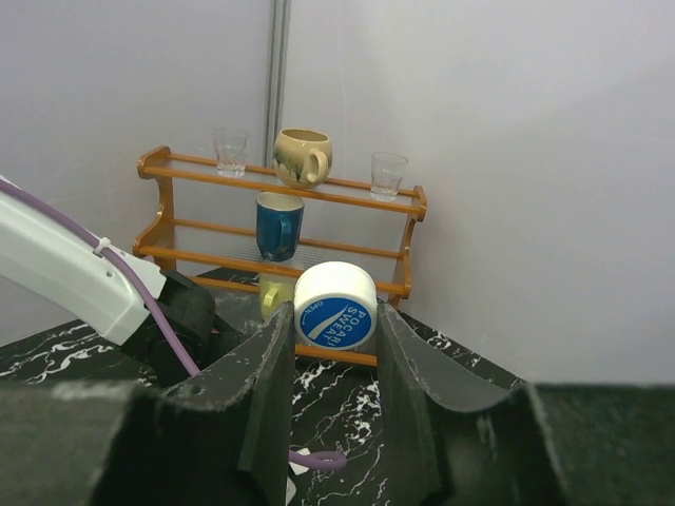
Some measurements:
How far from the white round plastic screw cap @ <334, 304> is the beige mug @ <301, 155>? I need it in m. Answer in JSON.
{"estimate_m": 0.563}
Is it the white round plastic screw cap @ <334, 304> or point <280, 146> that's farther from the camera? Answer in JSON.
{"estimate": "point <280, 146>"}
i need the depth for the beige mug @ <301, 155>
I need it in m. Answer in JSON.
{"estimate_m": 0.663}
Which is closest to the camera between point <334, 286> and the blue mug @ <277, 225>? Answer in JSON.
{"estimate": "point <334, 286>"}
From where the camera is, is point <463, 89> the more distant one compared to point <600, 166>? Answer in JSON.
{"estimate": true}
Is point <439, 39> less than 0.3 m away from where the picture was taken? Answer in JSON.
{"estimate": false}
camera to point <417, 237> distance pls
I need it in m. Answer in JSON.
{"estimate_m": 0.859}
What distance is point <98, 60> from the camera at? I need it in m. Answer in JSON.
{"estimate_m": 0.682}
